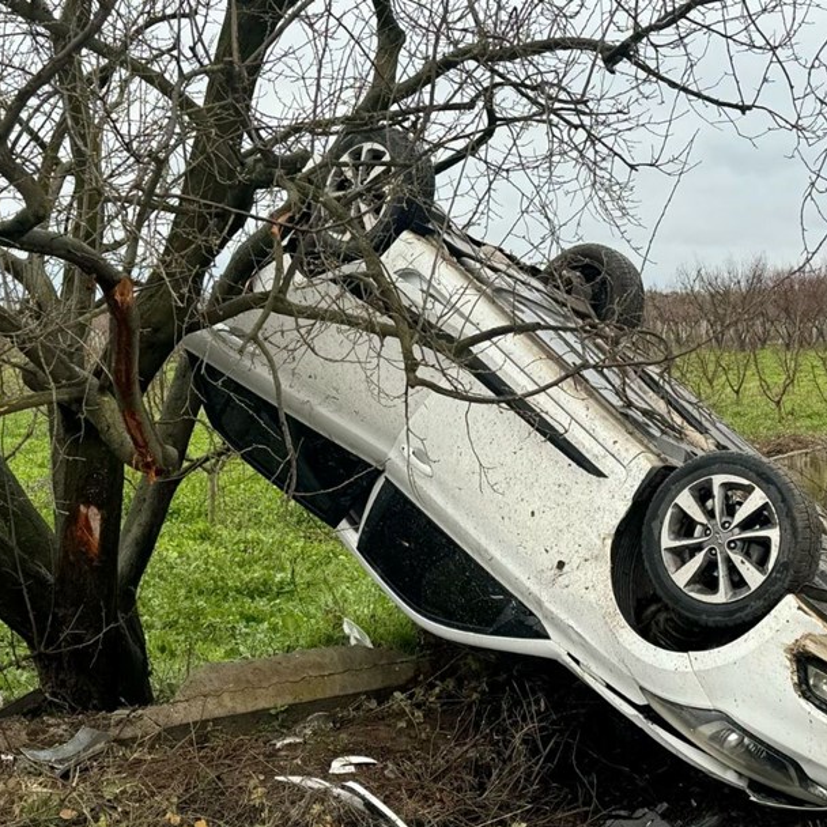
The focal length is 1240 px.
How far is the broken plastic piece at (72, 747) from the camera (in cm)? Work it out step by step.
Endpoints: (32, 765), (112, 734)
True size ~ 32.3 cm
Apparent size = sqrt((112 - 32)**2 + (765 - 734)**2) = 86 px
Depth = focal length * true size / apparent size = 1240 * 32.3 / 86 = 465.7 cm
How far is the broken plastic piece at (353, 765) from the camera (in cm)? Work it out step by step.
Endpoints: (327, 770), (378, 763)
True size ~ 20.3 cm
Apparent size = sqrt((378 - 327)**2 + (770 - 763)**2) = 51 px
Depth = focal length * true size / apparent size = 1240 * 20.3 / 51 = 493.6 cm
